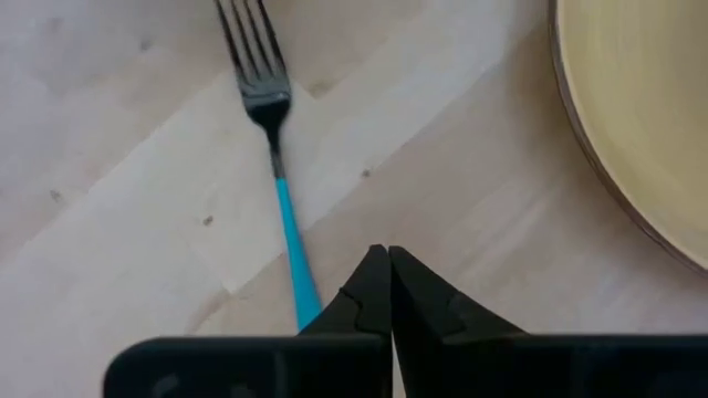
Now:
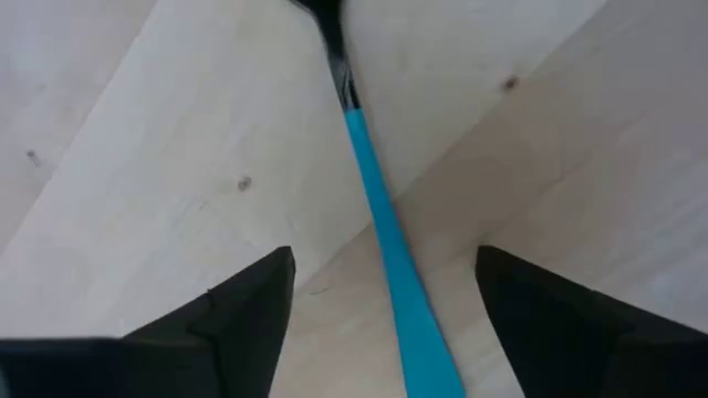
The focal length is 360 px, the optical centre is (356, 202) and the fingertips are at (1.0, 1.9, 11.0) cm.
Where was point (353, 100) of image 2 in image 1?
[282, 174]
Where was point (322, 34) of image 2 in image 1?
[268, 140]
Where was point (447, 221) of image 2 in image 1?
[332, 248]
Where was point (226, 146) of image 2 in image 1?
[199, 197]
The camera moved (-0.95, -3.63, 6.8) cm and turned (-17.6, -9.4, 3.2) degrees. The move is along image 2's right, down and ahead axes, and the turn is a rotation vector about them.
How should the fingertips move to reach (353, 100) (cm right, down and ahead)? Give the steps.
Match in image 1: (282, 174)
Lens distortion: small
Corrected for the turn = (282, 174) rotated by (17.6, 9.4, -3.2) degrees = (335, 61)
Shift in y = 61 - 100 = -39 px
Pixels from centre = 61 - 202 = -141 px
Depth = (focal length * move down - pixels from centre * move ahead) / shift = (360 * (-3.63) - (-141) * 6.8) / (-39) = (-1306.8 - (-958.8)) / (-39) = -348 / (-39) = 8.9 cm
Right of the camera = (x - centre x) * depth / focal length = (353 - 356) * 8.9 / 360 = -0.1 cm
Down from the camera = (y - centre y) * depth / focal length = (100 - 202) * 8.9 / 360 = -2.5 cm
Offset = (right, down, depth) - fingertips = (-0.1, -2.5, 8.9) - (1.0, 1.9, 11.0) = (-1.1, -4.4, -2.1) cm
Between the fingers? no
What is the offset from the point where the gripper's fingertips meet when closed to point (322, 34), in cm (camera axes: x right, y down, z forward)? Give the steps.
Match in image 1: (268, 140)
Lens distortion: small, but the parallax is too slight for a reliable depth
Estimated depth ≈ 9.6 cm
Right of the camera = (x - centre x) * depth / focal length = (322 - 356) * 9.6 / 360 = -0.9 cm
Down from the camera = (y - centre y) * depth / focal length = (34 - 202) * 9.6 / 360 = -4.5 cm
Offset = (right, down, depth) - fingertips = (-0.9, -4.5, 9.6) - (1.0, 1.9, 11.0) = (-1.9, -6.4, -1.4) cm
Between the fingers? no
